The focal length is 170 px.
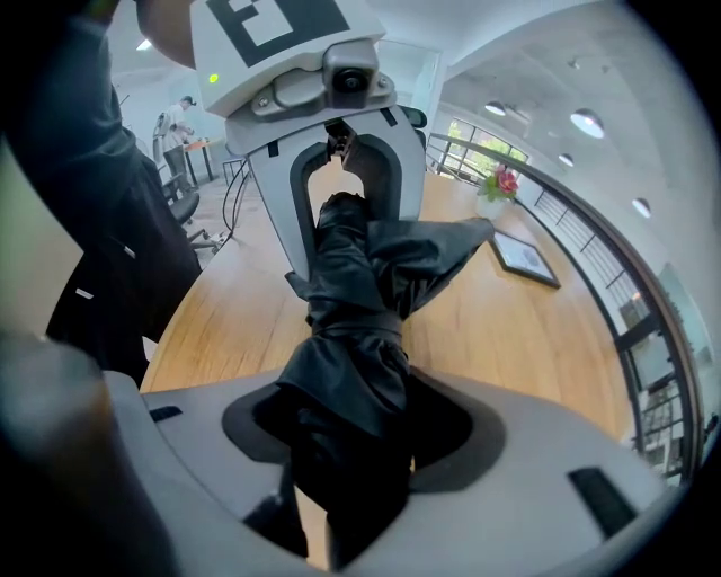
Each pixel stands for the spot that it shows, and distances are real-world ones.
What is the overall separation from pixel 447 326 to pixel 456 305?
36 mm

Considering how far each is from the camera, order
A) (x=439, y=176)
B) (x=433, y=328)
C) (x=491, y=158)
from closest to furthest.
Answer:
(x=433, y=328) → (x=439, y=176) → (x=491, y=158)

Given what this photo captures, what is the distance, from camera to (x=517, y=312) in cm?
20.7

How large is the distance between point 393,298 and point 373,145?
0.10 meters

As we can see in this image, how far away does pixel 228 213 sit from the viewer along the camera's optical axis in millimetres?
1676

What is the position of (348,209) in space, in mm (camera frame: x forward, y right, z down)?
(124, -10, -58)

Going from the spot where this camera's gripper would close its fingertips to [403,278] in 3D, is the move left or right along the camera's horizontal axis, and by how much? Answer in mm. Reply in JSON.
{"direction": "right", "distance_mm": 35}

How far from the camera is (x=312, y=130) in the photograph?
7.3 centimetres

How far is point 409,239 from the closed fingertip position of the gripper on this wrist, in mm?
91

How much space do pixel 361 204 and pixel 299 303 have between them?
0.386 feet

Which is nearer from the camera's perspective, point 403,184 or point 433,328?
point 403,184

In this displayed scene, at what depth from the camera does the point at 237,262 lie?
7.79 inches

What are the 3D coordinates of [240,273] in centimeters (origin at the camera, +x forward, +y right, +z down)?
(18.8, -15.4, -1.4)

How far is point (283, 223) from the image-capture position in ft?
0.31

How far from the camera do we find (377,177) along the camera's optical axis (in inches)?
4.28

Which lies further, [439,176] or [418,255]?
[439,176]

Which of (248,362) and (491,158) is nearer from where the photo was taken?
(248,362)

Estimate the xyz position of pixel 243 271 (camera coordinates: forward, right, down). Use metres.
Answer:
(0.190, -0.150, -0.017)

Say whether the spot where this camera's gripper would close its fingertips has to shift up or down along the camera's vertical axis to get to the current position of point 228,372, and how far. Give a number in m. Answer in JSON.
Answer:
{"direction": "down", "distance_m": 0.026}

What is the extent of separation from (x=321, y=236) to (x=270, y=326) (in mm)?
105

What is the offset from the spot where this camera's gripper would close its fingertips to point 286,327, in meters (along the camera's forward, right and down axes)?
(0.050, -0.067, -0.011)

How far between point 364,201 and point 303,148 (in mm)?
63

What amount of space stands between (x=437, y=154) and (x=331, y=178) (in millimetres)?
3003

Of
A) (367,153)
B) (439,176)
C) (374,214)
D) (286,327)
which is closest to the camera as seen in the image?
(367,153)

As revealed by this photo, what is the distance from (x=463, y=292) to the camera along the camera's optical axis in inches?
8.54

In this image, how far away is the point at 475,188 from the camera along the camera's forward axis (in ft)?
1.96

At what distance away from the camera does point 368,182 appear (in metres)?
0.12
